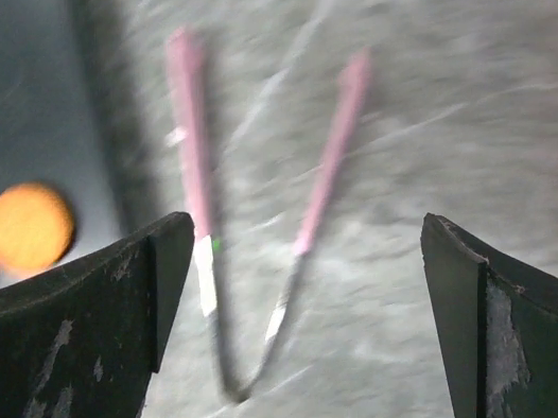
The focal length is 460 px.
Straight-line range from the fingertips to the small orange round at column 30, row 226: 16 centimeters.
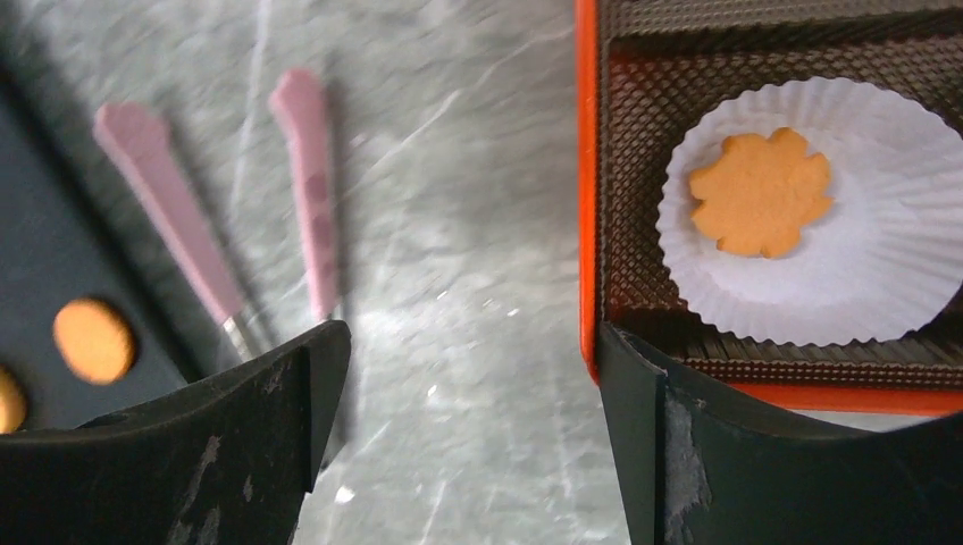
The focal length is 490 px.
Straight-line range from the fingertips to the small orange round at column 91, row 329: 22 centimeters.
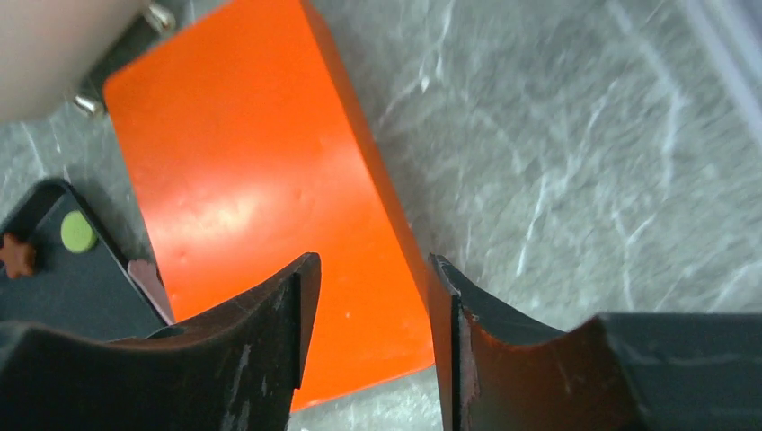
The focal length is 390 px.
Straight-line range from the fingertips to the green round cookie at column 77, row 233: 43 centimeters.
